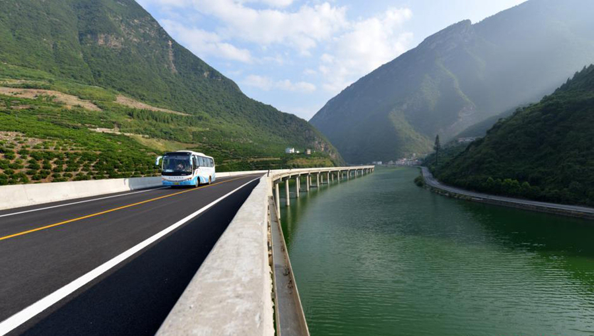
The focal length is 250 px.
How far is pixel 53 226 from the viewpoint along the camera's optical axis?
24.1ft

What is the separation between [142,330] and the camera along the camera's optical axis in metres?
2.50

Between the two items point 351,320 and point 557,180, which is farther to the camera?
point 557,180

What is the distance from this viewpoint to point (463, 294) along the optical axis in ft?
45.0

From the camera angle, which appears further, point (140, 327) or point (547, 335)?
point (547, 335)

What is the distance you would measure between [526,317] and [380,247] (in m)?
9.94

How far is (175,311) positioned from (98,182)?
19.8 m

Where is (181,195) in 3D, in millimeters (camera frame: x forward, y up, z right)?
(15188, -1686, -7044)

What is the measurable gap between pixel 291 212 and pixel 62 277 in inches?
1373

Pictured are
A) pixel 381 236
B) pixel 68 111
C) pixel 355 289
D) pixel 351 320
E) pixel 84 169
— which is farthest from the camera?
pixel 68 111

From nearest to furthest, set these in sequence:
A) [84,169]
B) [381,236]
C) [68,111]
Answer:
[381,236] → [84,169] → [68,111]

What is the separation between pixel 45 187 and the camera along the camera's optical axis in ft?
44.7

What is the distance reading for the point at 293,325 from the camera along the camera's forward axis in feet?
14.4

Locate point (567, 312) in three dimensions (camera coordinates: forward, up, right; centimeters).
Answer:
(1223, -708, 1323)

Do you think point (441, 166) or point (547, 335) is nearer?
point (547, 335)

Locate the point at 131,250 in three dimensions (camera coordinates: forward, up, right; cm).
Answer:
(509, -168, -339)

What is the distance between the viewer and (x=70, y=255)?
487cm

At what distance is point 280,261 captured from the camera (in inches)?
281

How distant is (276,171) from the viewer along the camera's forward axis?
1981 inches

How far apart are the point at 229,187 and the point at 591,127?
168 feet

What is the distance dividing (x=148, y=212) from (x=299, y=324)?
7.84 m

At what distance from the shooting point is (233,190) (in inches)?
711

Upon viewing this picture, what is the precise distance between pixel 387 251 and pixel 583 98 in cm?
5128
